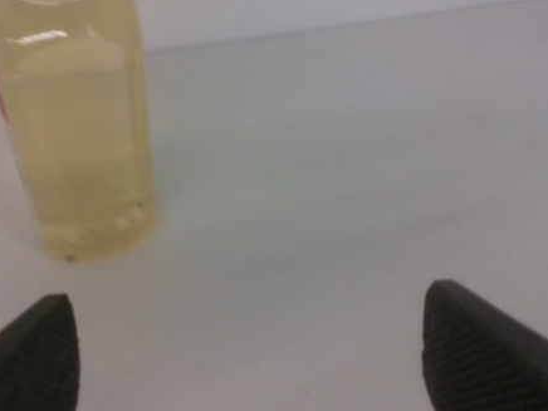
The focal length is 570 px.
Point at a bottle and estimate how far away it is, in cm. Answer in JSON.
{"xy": [54, 10], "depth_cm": 21.5}
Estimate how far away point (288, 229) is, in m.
0.329
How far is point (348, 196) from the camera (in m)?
0.354
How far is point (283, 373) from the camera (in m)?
0.259
